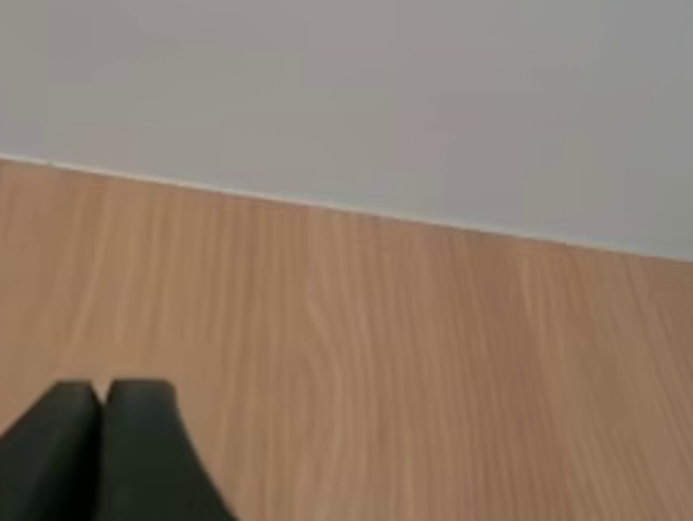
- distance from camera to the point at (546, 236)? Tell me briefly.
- 0.444 meters or so.
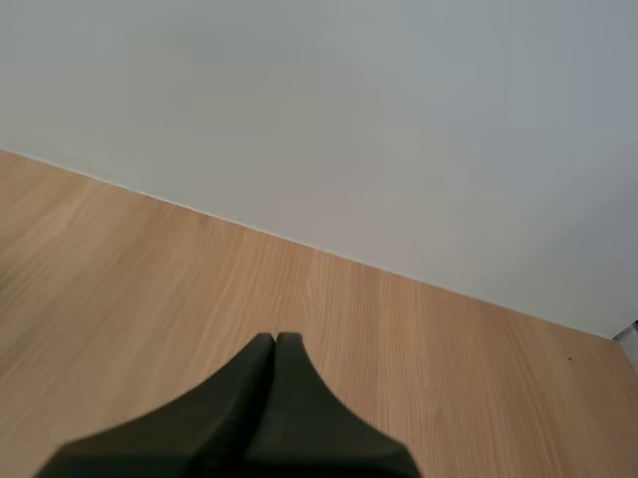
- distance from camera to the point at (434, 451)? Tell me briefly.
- 0.318 meters or so.
